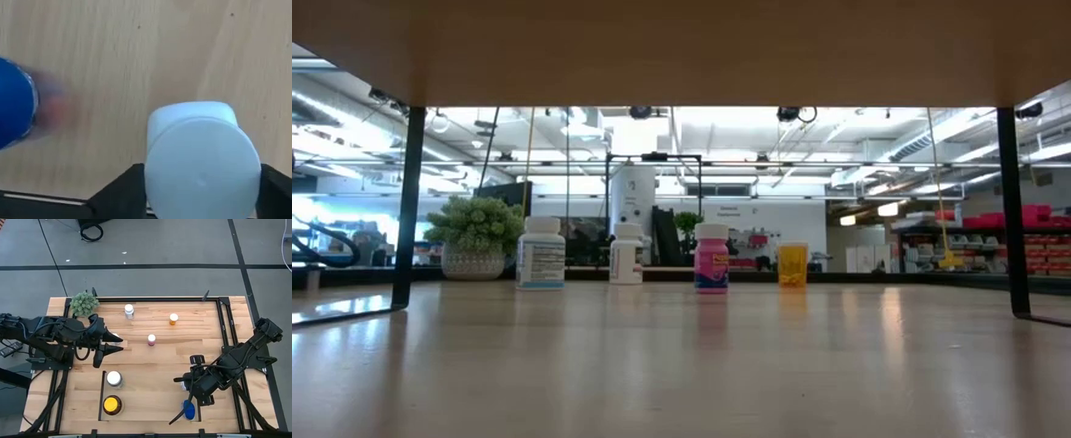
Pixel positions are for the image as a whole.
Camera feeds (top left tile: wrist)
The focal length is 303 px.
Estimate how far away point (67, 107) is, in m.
0.173
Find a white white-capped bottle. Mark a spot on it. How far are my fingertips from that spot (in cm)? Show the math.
Where the fingertips would meet: pixel (205, 176), depth ≈ 10.9 cm
White white-capped bottle: pixel (200, 173), depth ≈ 9.5 cm
Ahead = object depth - fingertip depth = 9.5 - 10.9 = -1.4 cm
Right of the fingertips ≈ -0.3 cm
Down from the fingertips ≈ -0.3 cm
Total distance = √(ahead² + right² + down²) = √((-1.4)² + (-0.3)² + (-0.3)²) = 1.5 cm
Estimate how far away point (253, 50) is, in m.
0.326
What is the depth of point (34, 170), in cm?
17.2
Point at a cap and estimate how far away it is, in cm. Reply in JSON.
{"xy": [252, 199], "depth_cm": 9.7}
